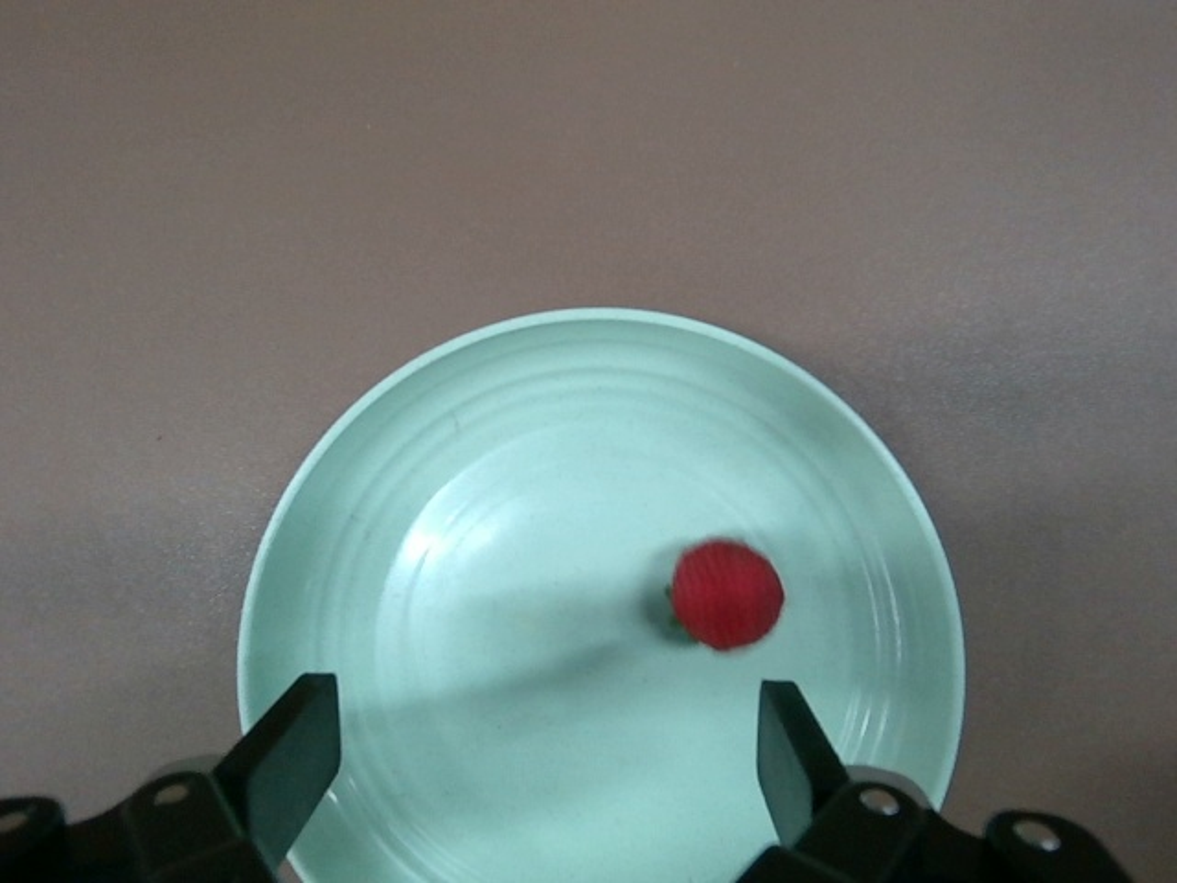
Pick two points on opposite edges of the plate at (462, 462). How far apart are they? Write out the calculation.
Physical size ≈ 19.3 cm
Opposite edges: (245, 596), (955, 596)
Size in the image = 955 - 245 = 710 px
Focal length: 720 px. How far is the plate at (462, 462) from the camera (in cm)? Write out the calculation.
Depth = focal length · physical size / size in the image = 720 · 19.3 / 710 = 19.6 cm
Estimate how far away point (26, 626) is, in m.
0.22
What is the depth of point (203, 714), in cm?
22.1
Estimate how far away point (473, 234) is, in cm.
22.3
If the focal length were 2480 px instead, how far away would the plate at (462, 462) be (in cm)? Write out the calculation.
Depth = focal length · physical size / size in the image = 2480 · 19.3 / 710 = 67.4 cm
